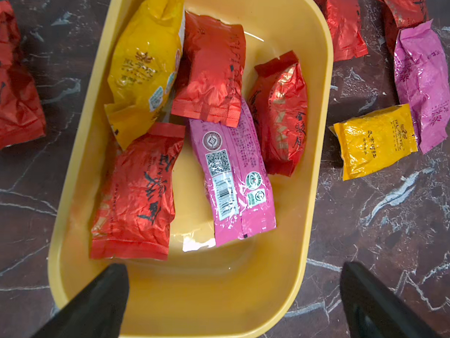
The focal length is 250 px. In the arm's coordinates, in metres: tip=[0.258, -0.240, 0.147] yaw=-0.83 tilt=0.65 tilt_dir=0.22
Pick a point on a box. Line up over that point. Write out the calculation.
Box: pixel (206, 311)
Where the gripper would land: (180, 206)
Gap right in the picture ≈ 0.012 m
Gap up in the picture ≈ -0.062 m
Picture right, in the arm's axes = (cos(yaw), sin(yaw)) = (cos(-0.83), sin(-0.83)) = (0.675, -0.738)
Picture up, in the arm's axes = (-sin(yaw), cos(yaw)) = (0.738, 0.675)
Move = gap right * picture right + gap up * picture up = 0.012 * (0.675, -0.738) + (-0.062) * (0.738, 0.675) = (-0.038, -0.051) m
Goal = tip + move = (0.258, -0.240) + (-0.038, -0.051) = (0.220, -0.291) m
Length of the move = sqrt((-0.038)^2 + (-0.051)^2) = 0.064 m
Lined up to begin with (within 0.02 m)? 0.064 >= 0.02, so no
